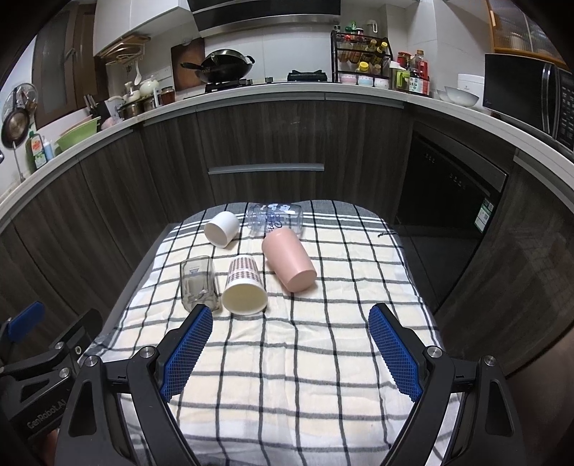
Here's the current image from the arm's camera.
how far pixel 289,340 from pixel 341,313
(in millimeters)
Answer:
Approximately 99 millimeters.
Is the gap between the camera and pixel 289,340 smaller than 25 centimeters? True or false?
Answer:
False.
